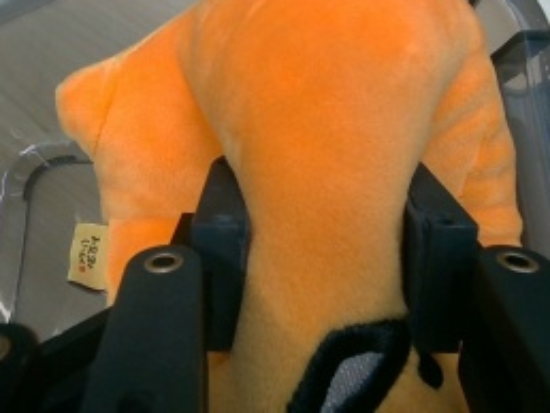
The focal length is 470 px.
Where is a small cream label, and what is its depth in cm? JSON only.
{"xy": [90, 235], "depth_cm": 23.1}
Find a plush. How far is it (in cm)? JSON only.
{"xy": [316, 77], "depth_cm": 7.8}
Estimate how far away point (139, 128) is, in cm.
9.8
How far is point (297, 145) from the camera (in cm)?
7.7
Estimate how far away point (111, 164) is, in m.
0.101
